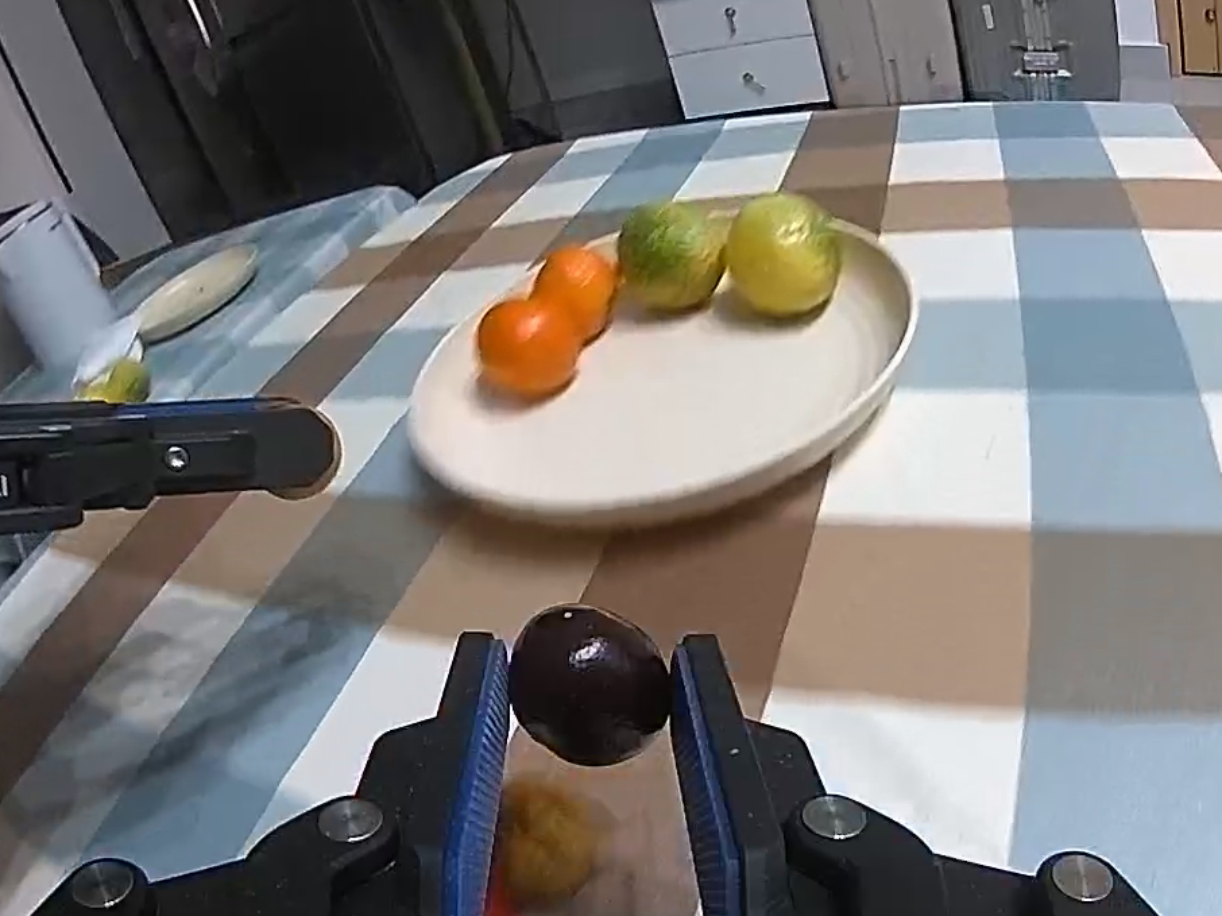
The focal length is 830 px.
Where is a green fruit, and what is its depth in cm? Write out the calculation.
Location: (782, 243)
Edge pixels: (724, 255), (842, 255)
Size in the image = 842 − 724 = 118 px
True size ≈ 4.6 cm
Distance from the camera = focal length × true size ÷ size in the image = 830 × 4.6 ÷ 118 = 32.4 cm
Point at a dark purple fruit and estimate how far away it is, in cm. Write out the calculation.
Location: (587, 675)
Edge pixels: (527, 624), (645, 741)
Size in the image = √((645 − 527)² + (741 − 624)²) = 166 px
True size ≈ 2.5 cm
Distance from the camera = focal length × true size ÷ size in the image = 830 × 2.5 ÷ 166 = 12.5 cm
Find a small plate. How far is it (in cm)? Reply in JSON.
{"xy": [212, 279], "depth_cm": 92.0}
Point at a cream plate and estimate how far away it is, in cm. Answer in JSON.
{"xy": [684, 413], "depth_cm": 29.5}
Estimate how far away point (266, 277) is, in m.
0.917
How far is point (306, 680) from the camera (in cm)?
25.1
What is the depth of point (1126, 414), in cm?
22.6
